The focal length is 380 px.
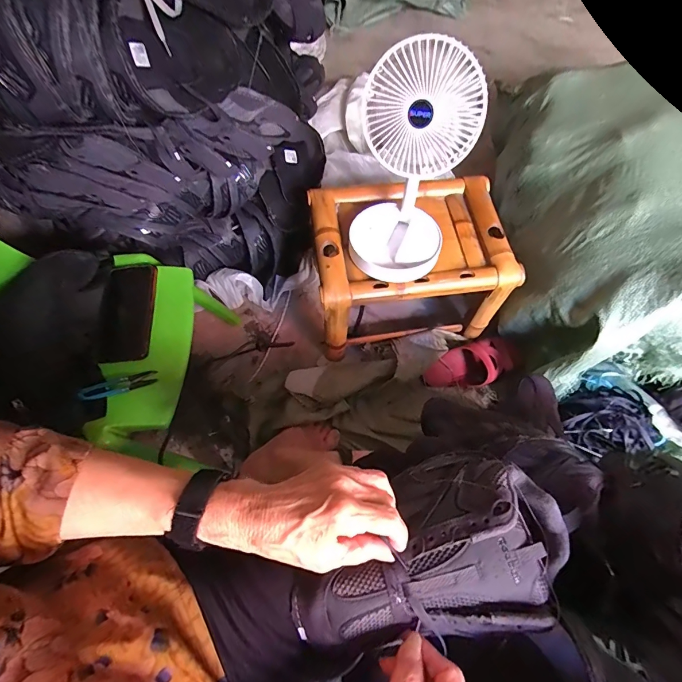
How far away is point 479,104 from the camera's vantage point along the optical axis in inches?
19.14

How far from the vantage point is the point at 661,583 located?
0.35 m

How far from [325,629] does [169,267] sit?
21.91 inches

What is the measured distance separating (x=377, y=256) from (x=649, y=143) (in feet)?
1.71

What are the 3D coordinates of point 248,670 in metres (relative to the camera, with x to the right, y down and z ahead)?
(-0.071, 0.254, 0.290)

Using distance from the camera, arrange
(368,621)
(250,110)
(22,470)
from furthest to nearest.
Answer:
(250,110) → (368,621) → (22,470)

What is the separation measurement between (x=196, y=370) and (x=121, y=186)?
15.08 inches

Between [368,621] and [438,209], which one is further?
[438,209]

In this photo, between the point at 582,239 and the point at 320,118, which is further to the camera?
the point at 320,118

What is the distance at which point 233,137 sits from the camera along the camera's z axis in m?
0.67

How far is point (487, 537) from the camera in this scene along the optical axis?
30.6 cm

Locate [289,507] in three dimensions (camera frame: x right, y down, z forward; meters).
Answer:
(-0.040, 0.127, 0.287)

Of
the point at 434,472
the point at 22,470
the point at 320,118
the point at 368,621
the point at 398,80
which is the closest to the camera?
the point at 22,470

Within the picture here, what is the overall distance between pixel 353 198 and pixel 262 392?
447 millimetres

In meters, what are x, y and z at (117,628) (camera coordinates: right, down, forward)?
(-0.156, 0.201, 0.263)

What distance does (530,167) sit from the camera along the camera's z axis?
2.659 ft

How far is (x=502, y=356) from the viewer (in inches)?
32.63

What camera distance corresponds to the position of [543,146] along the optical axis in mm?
800

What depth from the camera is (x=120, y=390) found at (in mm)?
531

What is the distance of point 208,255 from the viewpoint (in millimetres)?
836

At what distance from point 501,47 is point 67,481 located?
194.1cm

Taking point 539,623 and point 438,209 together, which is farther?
point 438,209

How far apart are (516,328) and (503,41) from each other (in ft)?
4.60
